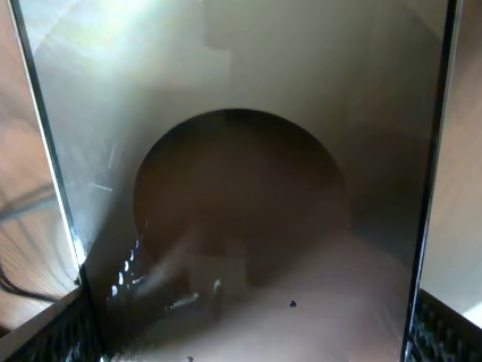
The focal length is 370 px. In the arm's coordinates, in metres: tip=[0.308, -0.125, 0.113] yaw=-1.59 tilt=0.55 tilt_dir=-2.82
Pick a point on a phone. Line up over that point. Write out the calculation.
Phone: at (238, 91)
Going straight down, the gripper lands at: (255, 309)
Gap right in the image ≈ 0.002 m
Gap up in the image ≈ 0.050 m
Image right, in the arm's axes = (cos(yaw), sin(yaw)) = (cos(-1.59), sin(-1.59)) = (-0.019, -1.000)
Image up, in the arm's axes = (-sin(yaw), cos(yaw)) = (1.000, -0.019)
Move = gap right × image right + gap up × image up = 0.002 × (-0.019, -1.000) + 0.050 × (1.000, -0.019) = (0.050, -0.003) m
Target = tip + move = (0.308, -0.125) + (0.050, -0.003) = (0.358, -0.128) m
Length of the move = √(0.050² + (-0.003)²) = 0.050 m
Lined up before moving (within 0.02 m)? 0.050 ≥ 0.02, so no
